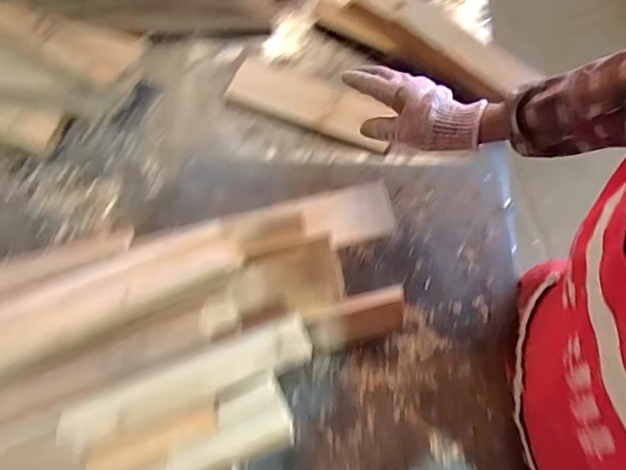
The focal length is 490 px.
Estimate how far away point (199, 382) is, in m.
0.50
